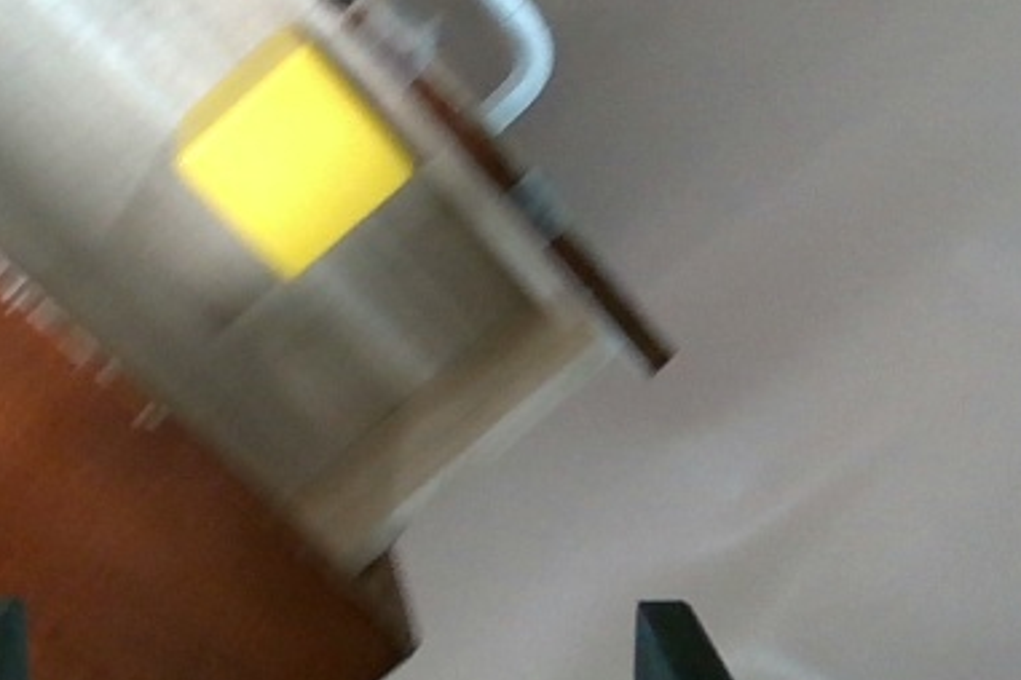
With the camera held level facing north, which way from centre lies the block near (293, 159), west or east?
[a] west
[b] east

a

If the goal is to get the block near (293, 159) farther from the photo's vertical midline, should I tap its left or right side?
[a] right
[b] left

a

